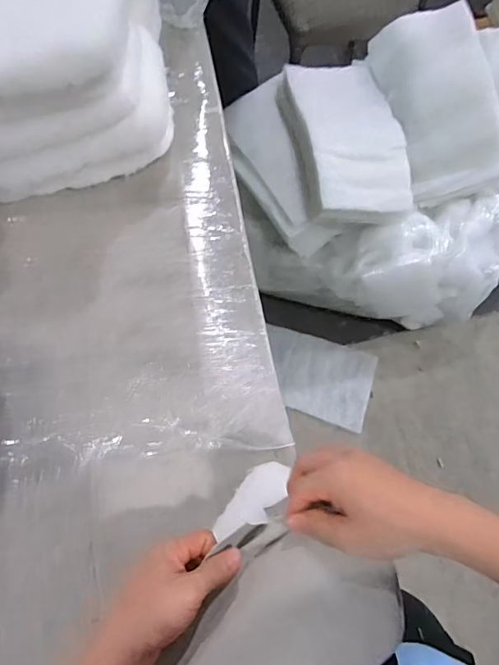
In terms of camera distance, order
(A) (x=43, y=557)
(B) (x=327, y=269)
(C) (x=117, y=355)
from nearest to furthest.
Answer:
(A) (x=43, y=557) → (C) (x=117, y=355) → (B) (x=327, y=269)

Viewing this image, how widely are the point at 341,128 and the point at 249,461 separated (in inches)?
38.06

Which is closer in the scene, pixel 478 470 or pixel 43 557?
pixel 43 557

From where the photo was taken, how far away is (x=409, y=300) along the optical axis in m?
1.316

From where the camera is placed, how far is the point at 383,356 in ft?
4.881

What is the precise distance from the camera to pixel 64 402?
643 millimetres

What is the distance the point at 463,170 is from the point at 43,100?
108.1 centimetres

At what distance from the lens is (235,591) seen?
0.437 metres

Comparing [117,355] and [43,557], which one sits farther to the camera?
[117,355]

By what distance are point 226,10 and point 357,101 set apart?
16.01 inches

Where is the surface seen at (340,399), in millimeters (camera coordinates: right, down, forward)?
(283, 210, 1423)

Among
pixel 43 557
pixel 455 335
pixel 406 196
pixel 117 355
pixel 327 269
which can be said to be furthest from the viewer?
pixel 455 335

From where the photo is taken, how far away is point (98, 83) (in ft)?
1.994

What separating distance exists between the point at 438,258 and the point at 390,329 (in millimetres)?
332

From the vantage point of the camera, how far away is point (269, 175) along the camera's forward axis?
1260mm

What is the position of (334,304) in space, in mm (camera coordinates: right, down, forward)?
(263, -86, 1427)

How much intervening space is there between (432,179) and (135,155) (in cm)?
91.4

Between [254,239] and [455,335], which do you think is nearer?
[254,239]

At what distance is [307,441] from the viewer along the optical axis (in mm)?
1409

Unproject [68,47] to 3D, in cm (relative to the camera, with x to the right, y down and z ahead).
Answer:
(-21.6, -34.1, 56.9)

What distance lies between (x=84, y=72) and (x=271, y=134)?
79.6cm

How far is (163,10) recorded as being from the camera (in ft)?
3.002

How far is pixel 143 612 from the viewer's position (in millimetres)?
386
